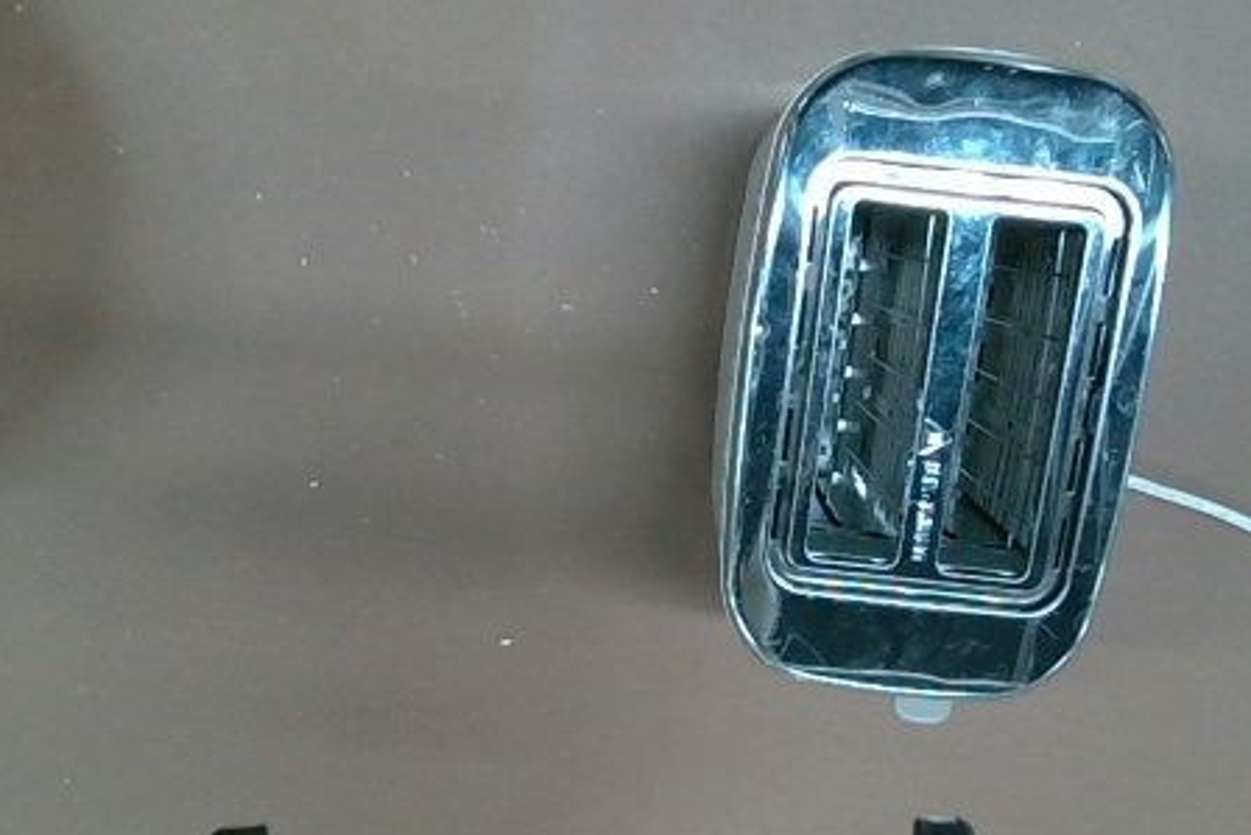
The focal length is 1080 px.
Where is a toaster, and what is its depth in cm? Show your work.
Position in the image: (953, 445)
Opposite edges: (880, 692), (986, 55)
Apparent span = √((986 − 880)² + (692 − 55)²) = 646 px
Actual span ≈ 24.5 cm
Distance from the camera = focal length × actual span ÷ apparent span = 1080 × 24.5 ÷ 646 = 41.0 cm
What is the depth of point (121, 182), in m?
0.577
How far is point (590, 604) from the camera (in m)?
0.616
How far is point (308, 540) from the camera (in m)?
0.613
